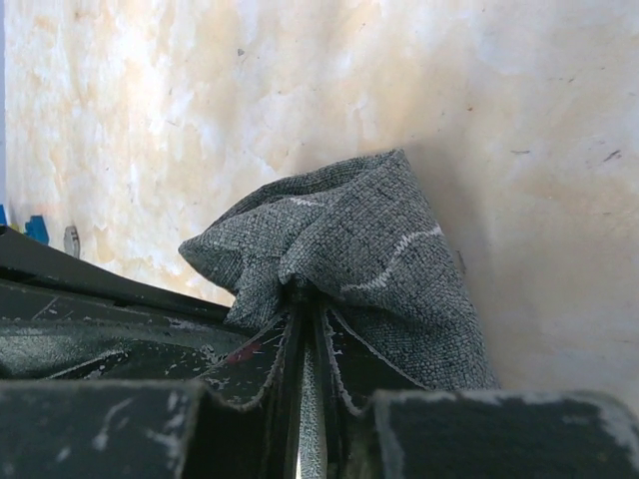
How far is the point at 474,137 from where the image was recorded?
4.57 inches

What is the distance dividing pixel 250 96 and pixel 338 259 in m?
0.103

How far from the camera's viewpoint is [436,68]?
12.2cm

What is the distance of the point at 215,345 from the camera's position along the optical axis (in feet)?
0.370

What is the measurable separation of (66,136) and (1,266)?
0.986 ft

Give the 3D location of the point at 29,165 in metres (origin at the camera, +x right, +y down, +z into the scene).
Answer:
(-0.303, -0.078, 0.447)

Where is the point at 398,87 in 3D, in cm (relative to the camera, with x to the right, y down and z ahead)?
(2.4, -4.6, 13.1)

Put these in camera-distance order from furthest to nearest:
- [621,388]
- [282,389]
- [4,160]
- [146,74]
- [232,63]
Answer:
[4,160], [146,74], [232,63], [621,388], [282,389]

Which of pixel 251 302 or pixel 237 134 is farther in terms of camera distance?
pixel 237 134

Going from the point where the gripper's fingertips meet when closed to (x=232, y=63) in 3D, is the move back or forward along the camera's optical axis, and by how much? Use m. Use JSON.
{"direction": "forward", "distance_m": 0.040}

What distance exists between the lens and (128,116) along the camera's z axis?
0.878ft

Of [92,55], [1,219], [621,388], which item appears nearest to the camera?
[621,388]

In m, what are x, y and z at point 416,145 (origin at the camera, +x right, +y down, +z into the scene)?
(0.029, -0.028, 0.128)

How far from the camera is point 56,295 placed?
0.335 feet

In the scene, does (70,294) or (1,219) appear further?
(1,219)

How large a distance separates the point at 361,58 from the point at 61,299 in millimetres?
112

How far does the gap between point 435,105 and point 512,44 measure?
2.4 cm

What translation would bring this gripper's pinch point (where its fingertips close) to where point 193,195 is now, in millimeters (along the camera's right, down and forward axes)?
(-61, -44, 72)

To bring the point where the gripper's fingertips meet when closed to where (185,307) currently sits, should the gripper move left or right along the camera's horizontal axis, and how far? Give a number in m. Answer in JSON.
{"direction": "left", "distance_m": 0.032}

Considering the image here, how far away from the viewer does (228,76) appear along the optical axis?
0.192 m

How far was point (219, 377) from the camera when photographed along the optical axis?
0.078 meters

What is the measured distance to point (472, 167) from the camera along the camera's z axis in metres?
0.117

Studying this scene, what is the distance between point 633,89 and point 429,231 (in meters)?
0.053

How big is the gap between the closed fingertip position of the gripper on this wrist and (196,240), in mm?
43

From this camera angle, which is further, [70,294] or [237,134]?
[237,134]

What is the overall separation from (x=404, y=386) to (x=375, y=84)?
0.319 ft

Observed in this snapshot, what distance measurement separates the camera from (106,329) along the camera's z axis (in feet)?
0.334
